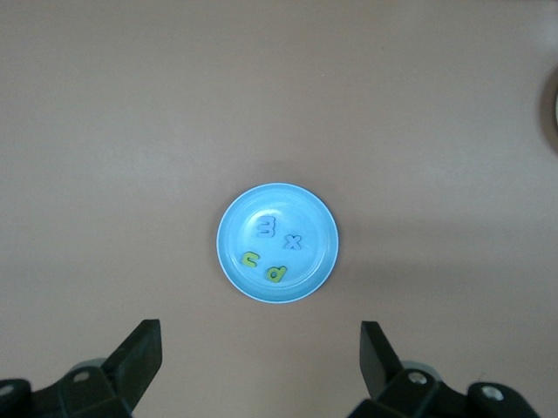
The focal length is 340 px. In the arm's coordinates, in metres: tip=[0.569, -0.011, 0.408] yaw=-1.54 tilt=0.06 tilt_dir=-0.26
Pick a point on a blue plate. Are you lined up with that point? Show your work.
Blue plate: at (277, 239)
Where the gripper would land: (271, 243)
Offset right in the image ~ 0.009 m
Offset up in the image ~ 0.007 m
Image right, in the arm's axes = (cos(yaw), sin(yaw)) = (cos(-1.54), sin(-1.54)) = (0.031, -1.000)
Image up, in the arm's axes = (-sin(yaw), cos(yaw)) = (1.000, 0.031)
Move = offset right * image right + offset up * image up = 0.009 * (0.031, -1.000) + 0.007 * (1.000, 0.031) = (0.007, -0.009) m
Goal = tip + move = (0.569, -0.011) + (0.007, -0.009) = (0.576, -0.020) m
Distance to move = sqrt(0.007**2 + (-0.009)**2) = 0.011 m
Lined up (within 0.02 m)? 0.011 < 0.02, so yes
